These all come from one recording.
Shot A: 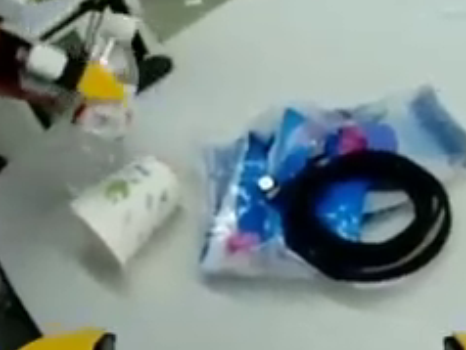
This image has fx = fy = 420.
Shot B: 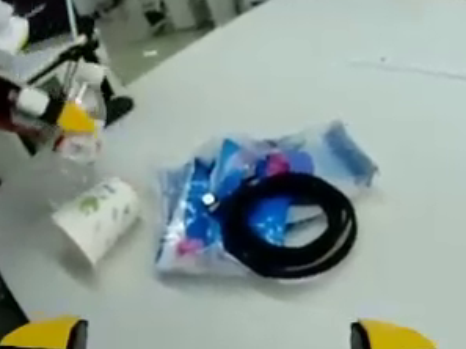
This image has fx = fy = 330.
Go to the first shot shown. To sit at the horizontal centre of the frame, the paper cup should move right.
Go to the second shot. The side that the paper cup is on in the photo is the left.
